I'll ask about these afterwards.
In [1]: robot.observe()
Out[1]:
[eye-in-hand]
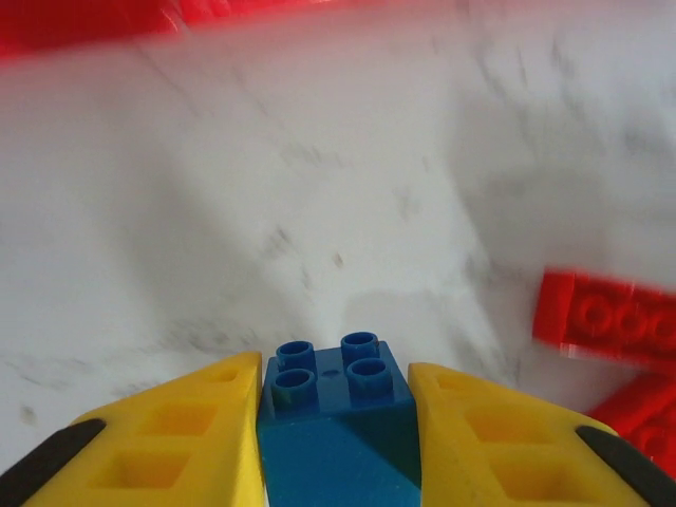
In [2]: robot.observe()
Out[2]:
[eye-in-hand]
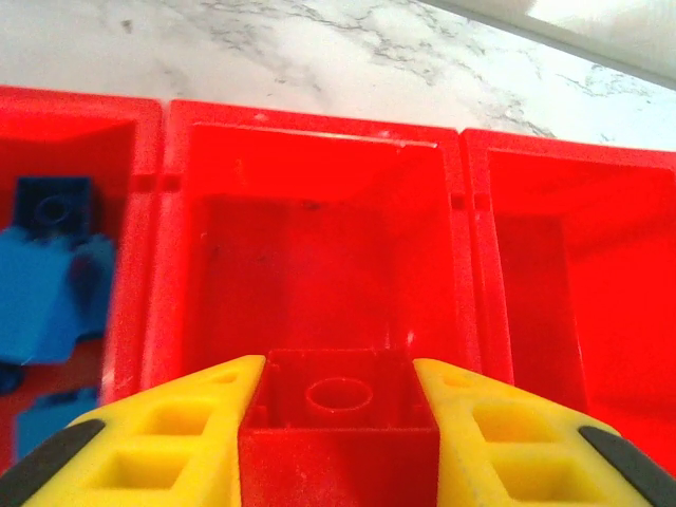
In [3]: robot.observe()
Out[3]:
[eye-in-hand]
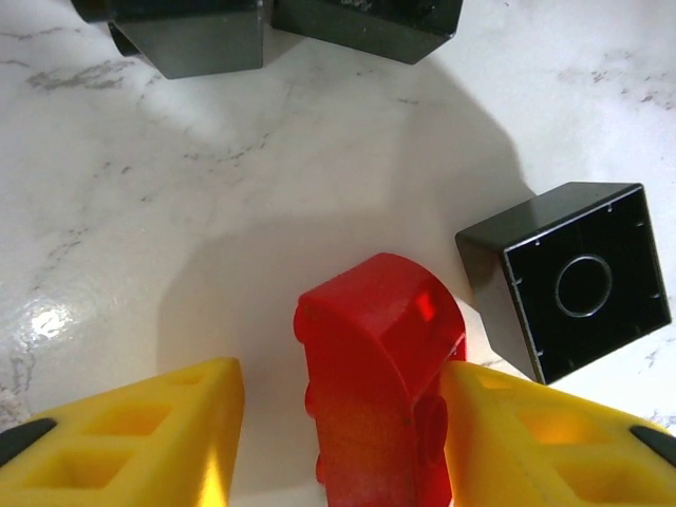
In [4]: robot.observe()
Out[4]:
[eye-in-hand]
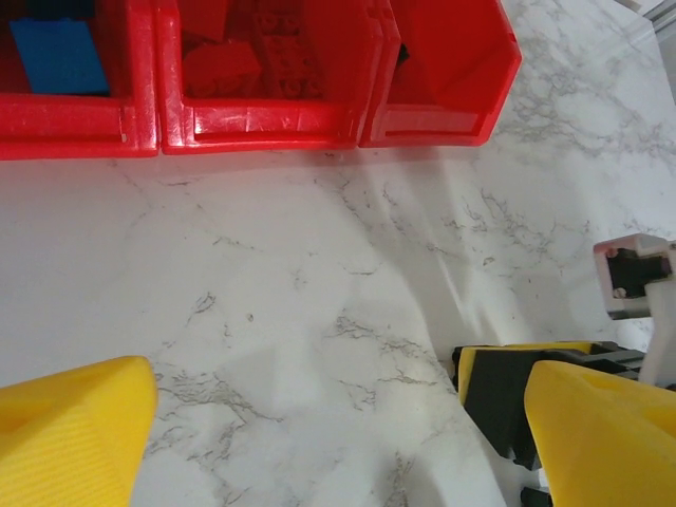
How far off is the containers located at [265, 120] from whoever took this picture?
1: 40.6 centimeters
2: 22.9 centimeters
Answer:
2
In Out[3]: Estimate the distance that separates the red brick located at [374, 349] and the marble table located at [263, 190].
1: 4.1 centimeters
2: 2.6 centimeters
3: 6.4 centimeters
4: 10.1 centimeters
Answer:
1
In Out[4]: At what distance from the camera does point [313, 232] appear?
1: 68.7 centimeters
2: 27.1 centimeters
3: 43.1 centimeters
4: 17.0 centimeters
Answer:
2
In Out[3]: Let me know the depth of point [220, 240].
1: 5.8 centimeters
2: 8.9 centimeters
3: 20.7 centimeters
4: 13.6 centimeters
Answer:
2
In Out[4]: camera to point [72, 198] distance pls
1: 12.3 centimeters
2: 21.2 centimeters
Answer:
2
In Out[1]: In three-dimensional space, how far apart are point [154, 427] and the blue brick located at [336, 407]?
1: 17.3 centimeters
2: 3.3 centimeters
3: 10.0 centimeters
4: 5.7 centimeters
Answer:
2
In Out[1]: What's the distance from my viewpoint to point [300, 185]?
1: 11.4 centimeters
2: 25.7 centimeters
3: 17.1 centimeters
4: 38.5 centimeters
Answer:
3
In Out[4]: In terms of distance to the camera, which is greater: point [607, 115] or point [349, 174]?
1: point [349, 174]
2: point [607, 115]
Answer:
2
